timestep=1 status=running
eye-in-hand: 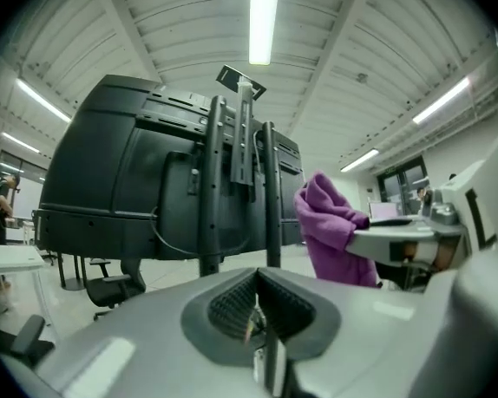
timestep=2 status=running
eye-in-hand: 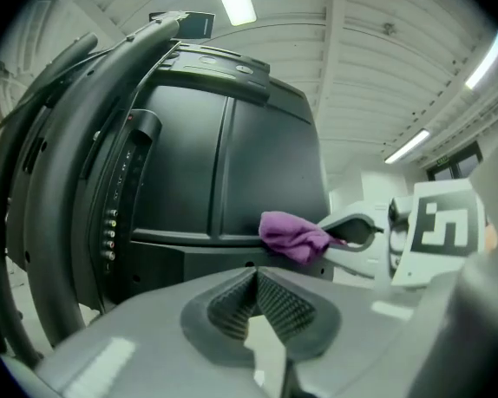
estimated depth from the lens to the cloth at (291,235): 16.2 cm
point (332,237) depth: 15.9 cm
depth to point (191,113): 21.8 cm
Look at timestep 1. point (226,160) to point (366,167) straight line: 490.7 cm
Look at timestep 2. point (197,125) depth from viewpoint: 21.6 cm
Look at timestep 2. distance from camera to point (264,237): 16.7 cm
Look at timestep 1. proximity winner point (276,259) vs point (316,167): point (276,259)
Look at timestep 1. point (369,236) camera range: 9.2 cm
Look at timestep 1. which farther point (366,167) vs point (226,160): point (366,167)
